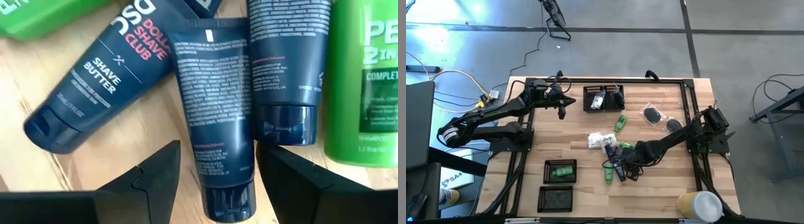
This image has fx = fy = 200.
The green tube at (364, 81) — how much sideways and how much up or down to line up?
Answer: Right: 5.6 centimetres; up: 3.8 centimetres
